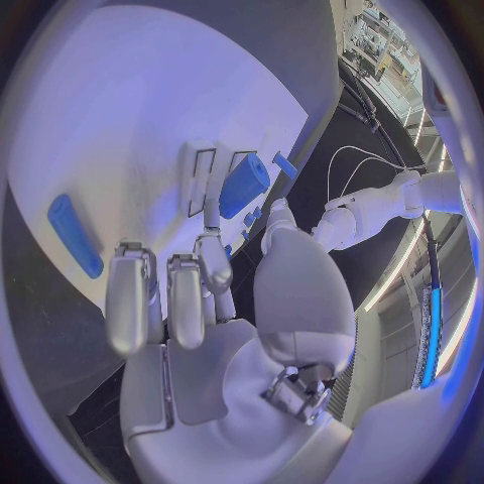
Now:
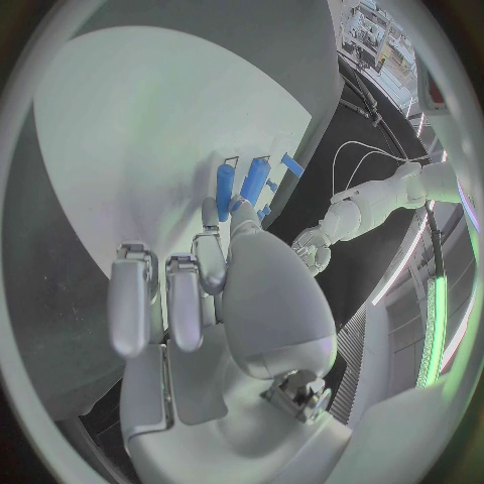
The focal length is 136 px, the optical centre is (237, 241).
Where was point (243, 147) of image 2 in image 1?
[225, 140]
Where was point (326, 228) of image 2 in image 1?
[319, 237]
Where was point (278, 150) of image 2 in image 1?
[269, 148]
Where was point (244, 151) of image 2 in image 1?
[226, 145]
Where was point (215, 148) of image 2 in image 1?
[189, 139]
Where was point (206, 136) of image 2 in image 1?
[173, 124]
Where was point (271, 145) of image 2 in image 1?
[261, 142]
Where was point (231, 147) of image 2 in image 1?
[210, 139]
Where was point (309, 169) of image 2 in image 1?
[304, 173]
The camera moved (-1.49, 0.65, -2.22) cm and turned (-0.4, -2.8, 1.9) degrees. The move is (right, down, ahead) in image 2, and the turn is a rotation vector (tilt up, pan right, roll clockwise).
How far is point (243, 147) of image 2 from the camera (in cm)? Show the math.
In image 1: (225, 140)
Lens distortion: too large to triangulate
Estimated depth ~ 13.6 cm
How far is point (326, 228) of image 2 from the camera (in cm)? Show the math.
In image 1: (319, 237)
Lens distortion: too large to triangulate
Estimated depth ~ 33.4 cm
